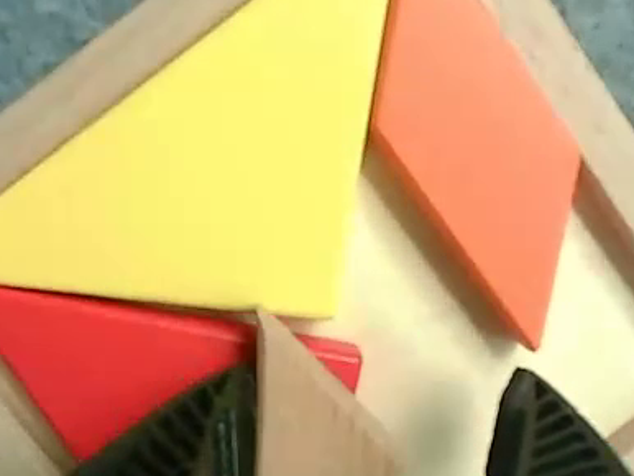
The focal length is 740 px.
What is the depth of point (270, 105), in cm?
11.7
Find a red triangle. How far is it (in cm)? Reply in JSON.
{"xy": [94, 357], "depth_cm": 12.0}
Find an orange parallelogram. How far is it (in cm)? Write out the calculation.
Pixel: (470, 127)
Edge pixels: (399, 178), (537, 84)
Apparent span = sqrt((537 - 399)^2 + (178 - 84)^2) = 167 px
True span: about 2.7 cm
Distance from the camera = focal length * true span / apparent span = 740 * 2.7 / 167 = 12.0 cm
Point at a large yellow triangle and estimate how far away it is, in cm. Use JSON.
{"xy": [209, 169], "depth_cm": 11.8}
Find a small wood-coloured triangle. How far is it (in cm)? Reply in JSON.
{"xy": [314, 455], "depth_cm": 11.9}
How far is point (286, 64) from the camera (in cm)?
11.7
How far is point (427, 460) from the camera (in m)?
0.14
